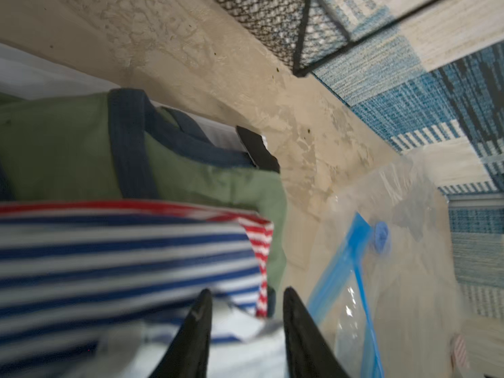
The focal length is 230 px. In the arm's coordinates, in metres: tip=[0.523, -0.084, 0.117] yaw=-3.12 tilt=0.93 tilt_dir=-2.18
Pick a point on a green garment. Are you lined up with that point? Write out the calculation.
Green garment: at (57, 148)
Going straight down, the gripper lands at: (169, 267)
Gap right in the picture ≈ -0.073 m
Gap up in the picture ≈ 0.064 m
Picture right, in the arm's axes = (cos(yaw), sin(yaw)) = (cos(-3.12), sin(-3.12)) = (-1.000, -0.022)
Picture up, in the arm's axes = (-sin(yaw), cos(yaw)) = (0.022, -1.000)
Move = gap right · picture right + gap up · picture up = -0.073 · (-1.000, -0.022) + 0.064 · (0.022, -1.000) = (0.074, -0.062) m
Target = tip + move = (0.523, -0.084) + (0.074, -0.062) = (0.597, -0.146) m
Length of the move = √(0.074² + (-0.062)²) = 0.097 m
Lined up (within 0.02 m)? 0.097 ≥ 0.02, so no
